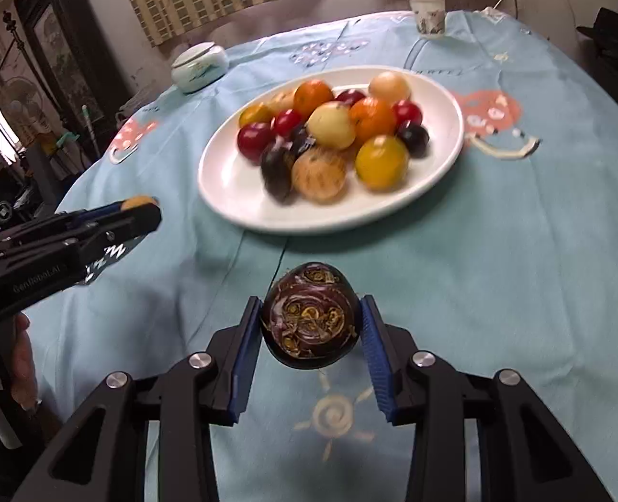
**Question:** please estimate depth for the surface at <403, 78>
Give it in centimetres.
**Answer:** It's roughly 26.2 cm from the lens.

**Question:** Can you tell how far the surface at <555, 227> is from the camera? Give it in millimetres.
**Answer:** About 158 mm.

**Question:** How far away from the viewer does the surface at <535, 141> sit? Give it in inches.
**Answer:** 8.0 in or so.

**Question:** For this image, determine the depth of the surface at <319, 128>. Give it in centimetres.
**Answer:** Approximately 21.1 cm.

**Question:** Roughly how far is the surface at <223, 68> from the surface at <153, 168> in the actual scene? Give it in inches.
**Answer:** The distance is about 13.1 in.

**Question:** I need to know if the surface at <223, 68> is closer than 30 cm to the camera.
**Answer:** No

